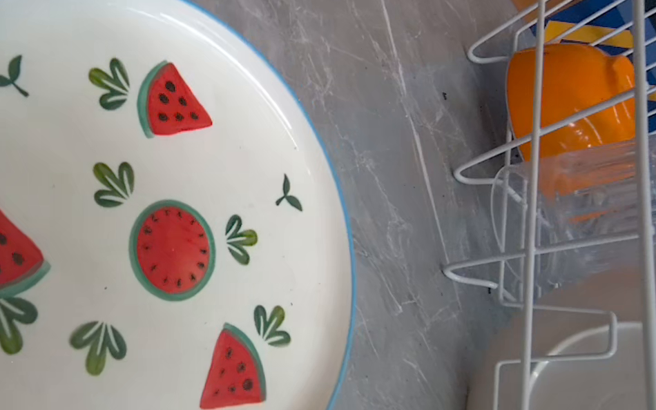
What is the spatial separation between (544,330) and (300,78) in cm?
20.5

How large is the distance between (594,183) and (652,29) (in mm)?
329

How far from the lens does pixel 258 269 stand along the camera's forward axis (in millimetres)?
221

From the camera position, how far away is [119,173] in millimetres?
176

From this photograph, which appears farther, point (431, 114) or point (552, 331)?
point (431, 114)

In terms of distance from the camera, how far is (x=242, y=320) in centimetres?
20.7

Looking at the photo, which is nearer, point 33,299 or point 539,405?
point 33,299

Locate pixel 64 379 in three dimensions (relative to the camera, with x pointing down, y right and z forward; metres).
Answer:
(0.058, -0.092, 0.143)

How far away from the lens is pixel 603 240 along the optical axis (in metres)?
0.333

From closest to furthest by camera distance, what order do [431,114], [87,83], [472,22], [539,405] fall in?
[87,83], [539,405], [431,114], [472,22]

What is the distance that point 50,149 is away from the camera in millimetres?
156

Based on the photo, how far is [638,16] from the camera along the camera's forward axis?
12.91 inches

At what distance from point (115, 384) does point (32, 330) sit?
0.122 ft

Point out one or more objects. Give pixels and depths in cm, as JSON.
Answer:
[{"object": "watermelon plate", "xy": [98, 264], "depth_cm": 16.2}]

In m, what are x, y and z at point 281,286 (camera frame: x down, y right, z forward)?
(0.037, -0.024, 0.228)

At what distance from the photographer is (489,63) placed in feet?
1.571

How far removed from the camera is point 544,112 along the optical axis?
0.407 meters

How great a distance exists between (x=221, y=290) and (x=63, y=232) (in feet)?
0.244
